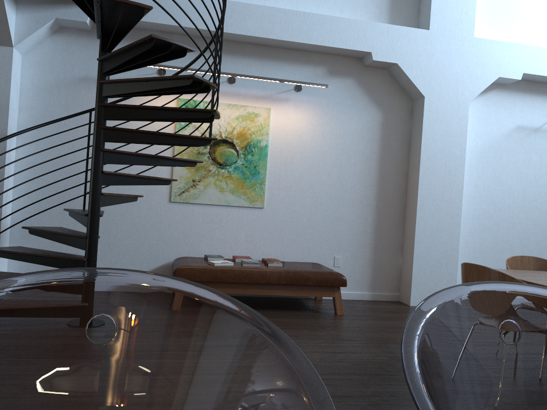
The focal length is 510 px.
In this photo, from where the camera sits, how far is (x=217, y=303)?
678 mm

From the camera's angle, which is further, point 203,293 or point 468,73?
point 468,73

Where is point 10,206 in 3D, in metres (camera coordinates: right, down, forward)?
(-2.83, 0.01, 5.51)

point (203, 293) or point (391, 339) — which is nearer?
point (203, 293)

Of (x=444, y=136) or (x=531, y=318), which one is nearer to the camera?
(x=531, y=318)

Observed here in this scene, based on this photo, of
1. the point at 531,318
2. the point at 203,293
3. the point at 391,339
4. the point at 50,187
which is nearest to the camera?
the point at 203,293

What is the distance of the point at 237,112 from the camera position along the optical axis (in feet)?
19.7

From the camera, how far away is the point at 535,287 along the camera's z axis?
86 centimetres

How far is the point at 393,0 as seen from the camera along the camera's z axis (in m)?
6.36

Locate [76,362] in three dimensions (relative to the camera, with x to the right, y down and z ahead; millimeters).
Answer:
(-255, 203, 662)

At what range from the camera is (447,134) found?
620 cm

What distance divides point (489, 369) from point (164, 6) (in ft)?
18.2

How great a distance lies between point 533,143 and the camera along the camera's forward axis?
6768mm

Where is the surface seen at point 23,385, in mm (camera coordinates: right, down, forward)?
(-309, 222, 632)

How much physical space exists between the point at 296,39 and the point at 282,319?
3133 mm

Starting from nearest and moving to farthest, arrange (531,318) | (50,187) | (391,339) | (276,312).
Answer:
(531,318)
(391,339)
(276,312)
(50,187)

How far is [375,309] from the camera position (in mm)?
5786

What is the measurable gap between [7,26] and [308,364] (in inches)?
220

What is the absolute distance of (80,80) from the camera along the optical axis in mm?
5681

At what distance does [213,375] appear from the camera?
2.12ft

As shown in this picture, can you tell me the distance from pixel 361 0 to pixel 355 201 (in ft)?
8.18

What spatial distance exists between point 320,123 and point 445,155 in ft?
5.16

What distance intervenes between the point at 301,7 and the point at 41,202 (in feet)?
12.3
